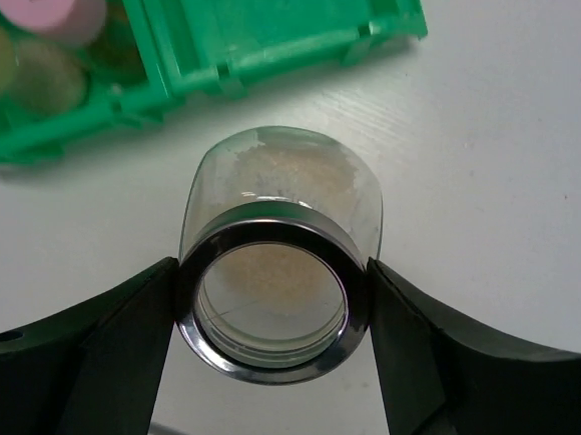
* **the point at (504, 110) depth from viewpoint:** 31.7 cm
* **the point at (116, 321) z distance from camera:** 9.2 cm
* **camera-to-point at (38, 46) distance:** 28.9 cm
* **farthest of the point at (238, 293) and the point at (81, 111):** the point at (81, 111)
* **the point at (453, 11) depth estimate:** 30.8 cm
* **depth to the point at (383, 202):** 32.7 cm
